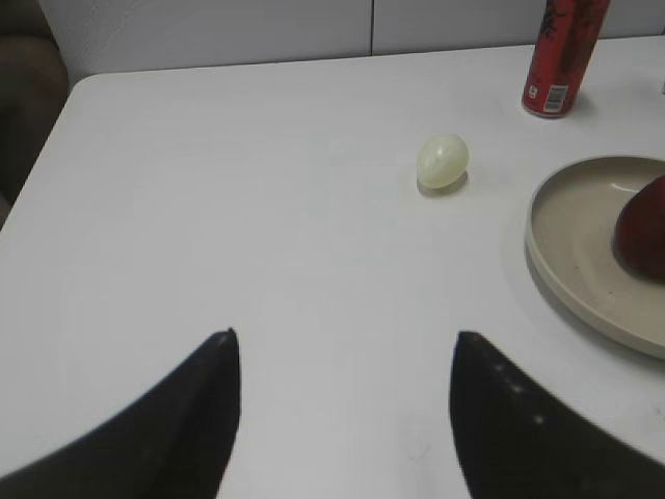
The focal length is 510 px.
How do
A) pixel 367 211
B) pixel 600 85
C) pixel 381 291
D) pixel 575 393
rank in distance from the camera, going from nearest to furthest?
pixel 575 393
pixel 381 291
pixel 367 211
pixel 600 85

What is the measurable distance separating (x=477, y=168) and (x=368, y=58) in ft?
0.802

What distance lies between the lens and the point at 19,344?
1.255 ft

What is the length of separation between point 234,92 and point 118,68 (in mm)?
166

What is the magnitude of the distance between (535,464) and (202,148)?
0.503 metres

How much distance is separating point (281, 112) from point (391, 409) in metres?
0.359

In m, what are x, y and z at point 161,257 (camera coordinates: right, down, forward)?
(-0.144, 0.021, 0.433)

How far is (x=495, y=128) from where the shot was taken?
0.542 m

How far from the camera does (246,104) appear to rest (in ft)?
1.936

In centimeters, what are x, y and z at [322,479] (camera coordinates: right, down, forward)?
(-0.6, 14.8, 30.9)

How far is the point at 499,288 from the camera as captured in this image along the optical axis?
39.4 centimetres

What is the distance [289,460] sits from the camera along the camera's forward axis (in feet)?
1.040

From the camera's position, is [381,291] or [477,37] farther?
[477,37]

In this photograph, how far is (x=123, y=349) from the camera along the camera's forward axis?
0.375 metres

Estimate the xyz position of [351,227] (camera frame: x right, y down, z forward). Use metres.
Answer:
(0.017, -0.005, 0.447)

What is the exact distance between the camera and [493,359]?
103mm

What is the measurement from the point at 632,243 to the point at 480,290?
112mm

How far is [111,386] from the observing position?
0.356 m

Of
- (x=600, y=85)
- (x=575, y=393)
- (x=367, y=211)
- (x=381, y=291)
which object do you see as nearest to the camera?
(x=575, y=393)

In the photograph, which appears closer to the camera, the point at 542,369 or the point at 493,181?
the point at 542,369

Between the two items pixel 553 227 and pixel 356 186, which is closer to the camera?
pixel 553 227

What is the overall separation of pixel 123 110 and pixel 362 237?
0.339 metres

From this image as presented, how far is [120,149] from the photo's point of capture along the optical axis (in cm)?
54.0
